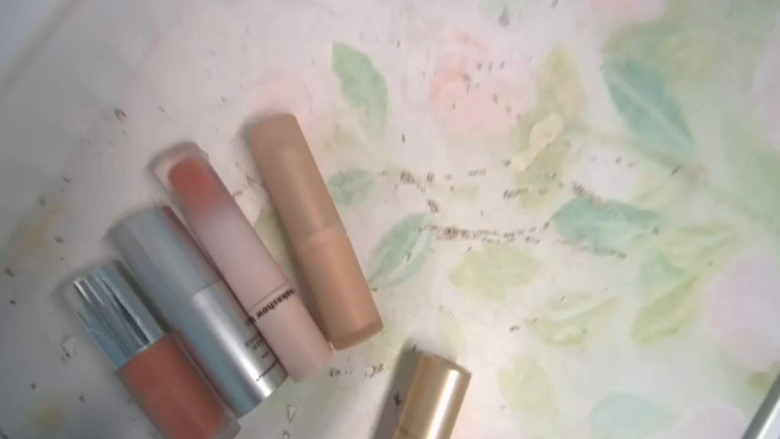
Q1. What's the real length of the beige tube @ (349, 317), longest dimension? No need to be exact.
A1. 8 cm

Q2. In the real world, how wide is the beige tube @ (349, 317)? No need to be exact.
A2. 2 cm

